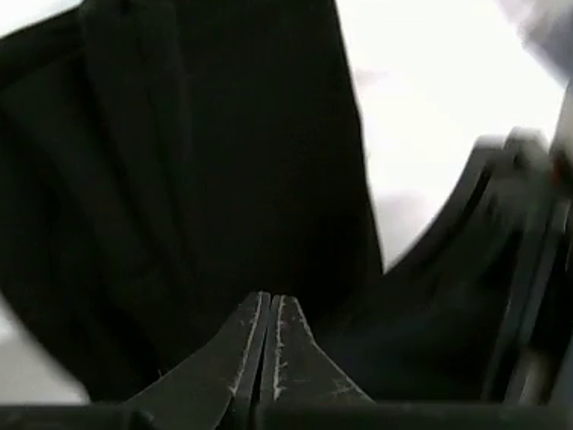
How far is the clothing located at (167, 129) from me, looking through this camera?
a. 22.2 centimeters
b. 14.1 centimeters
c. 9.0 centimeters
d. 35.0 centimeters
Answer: a
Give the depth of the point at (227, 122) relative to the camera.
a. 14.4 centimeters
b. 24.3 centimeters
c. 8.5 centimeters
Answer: b
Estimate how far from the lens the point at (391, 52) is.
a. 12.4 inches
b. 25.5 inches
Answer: a
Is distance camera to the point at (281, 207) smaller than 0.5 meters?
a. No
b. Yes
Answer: b
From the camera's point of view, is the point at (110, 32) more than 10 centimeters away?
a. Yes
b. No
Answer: a
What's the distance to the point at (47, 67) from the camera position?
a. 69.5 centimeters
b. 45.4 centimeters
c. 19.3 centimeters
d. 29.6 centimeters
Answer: c
